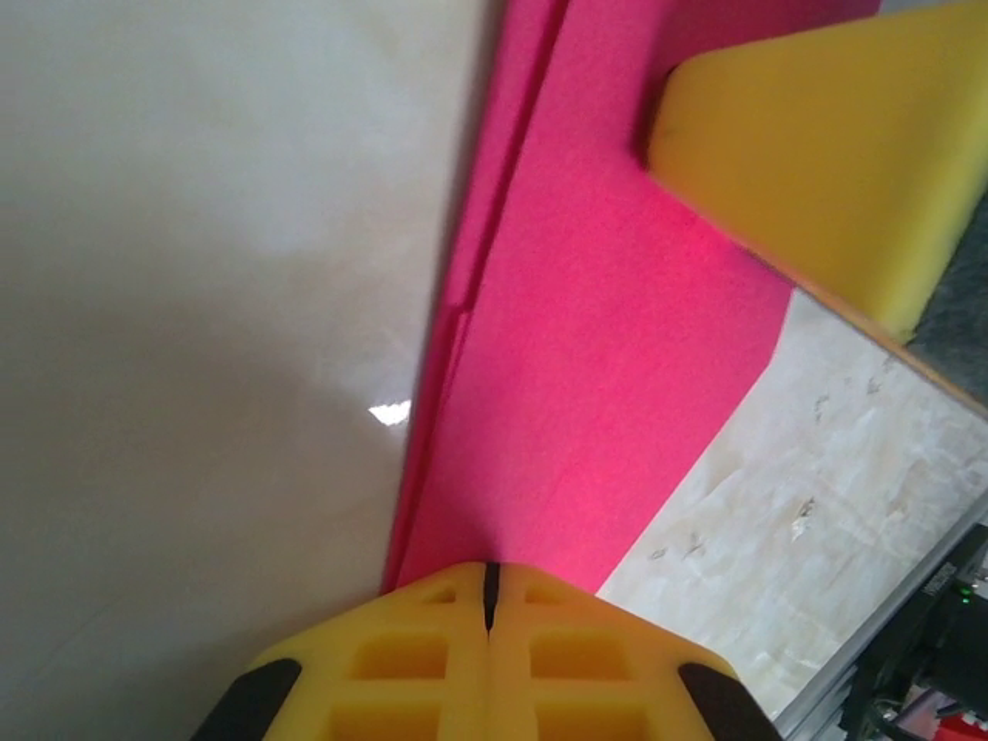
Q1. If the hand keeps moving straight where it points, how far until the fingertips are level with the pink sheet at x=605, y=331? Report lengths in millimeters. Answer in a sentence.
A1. Projected onto the approach axis, the distance from the fingertips to the pink sheet at x=605, y=331 comes to 18 millimeters.

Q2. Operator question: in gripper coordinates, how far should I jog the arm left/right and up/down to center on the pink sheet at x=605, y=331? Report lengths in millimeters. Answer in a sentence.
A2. Aligning the claw with the pink sheet at x=605, y=331 in gripper coordinates takes 18 millimeters to the right and 37 millimeters up.

